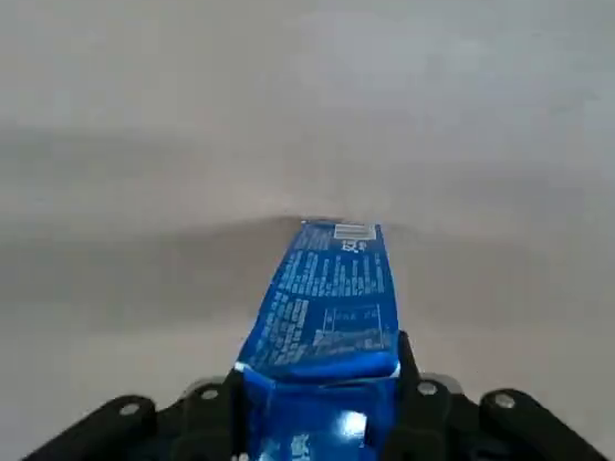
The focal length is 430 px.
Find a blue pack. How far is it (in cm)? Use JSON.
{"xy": [318, 358], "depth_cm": 12.8}
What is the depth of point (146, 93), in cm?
27.8
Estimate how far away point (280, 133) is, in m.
0.304
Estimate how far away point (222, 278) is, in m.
0.318
